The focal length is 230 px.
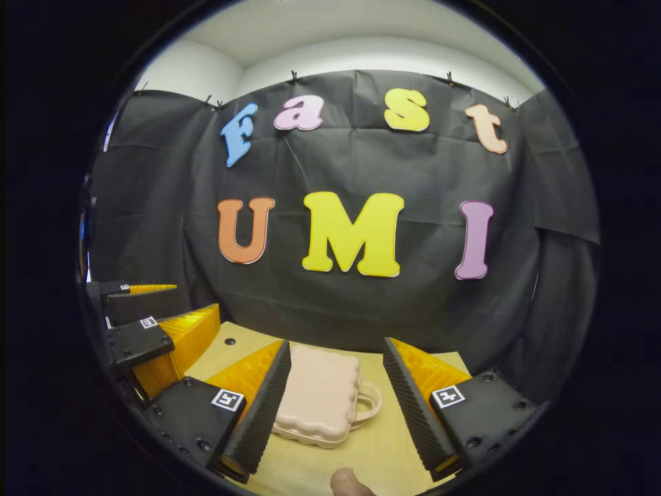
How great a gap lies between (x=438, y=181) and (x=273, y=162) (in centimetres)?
66.0

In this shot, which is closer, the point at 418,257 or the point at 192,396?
the point at 192,396

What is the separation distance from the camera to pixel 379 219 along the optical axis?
777 millimetres

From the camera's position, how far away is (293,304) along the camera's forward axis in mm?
890

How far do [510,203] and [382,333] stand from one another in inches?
30.75

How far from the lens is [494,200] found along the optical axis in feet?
2.213

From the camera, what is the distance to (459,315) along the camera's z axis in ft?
2.388

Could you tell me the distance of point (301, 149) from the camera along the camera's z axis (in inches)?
32.99

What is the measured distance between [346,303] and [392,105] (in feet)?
3.069

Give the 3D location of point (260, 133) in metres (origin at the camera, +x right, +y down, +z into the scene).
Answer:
(-0.320, -0.610, 0.897)

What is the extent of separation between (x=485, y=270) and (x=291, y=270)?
0.751 meters

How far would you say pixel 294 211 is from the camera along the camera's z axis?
2.857 ft

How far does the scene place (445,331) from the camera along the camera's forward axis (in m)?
0.743

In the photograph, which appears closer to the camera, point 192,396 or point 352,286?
point 192,396

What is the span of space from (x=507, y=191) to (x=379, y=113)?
614 millimetres

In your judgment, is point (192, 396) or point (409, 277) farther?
point (409, 277)

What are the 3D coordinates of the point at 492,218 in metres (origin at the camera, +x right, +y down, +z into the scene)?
(0.600, -0.144, 0.683)

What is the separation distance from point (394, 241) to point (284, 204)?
17.95 inches

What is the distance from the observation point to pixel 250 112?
914 mm

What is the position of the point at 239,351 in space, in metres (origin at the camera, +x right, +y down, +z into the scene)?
(-0.361, 0.450, 0.746)

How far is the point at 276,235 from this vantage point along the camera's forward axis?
900 mm
